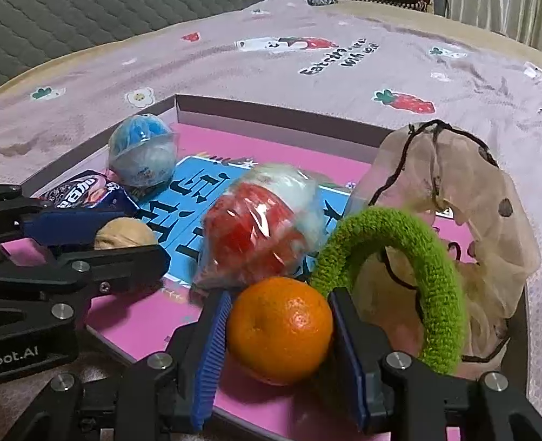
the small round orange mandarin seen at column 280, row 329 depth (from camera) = 9.8 centimetres.
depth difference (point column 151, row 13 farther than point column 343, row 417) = 67.4 centimetres.
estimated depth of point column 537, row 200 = 21.8 centimetres.
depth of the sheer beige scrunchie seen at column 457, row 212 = 12.5 centimetres.
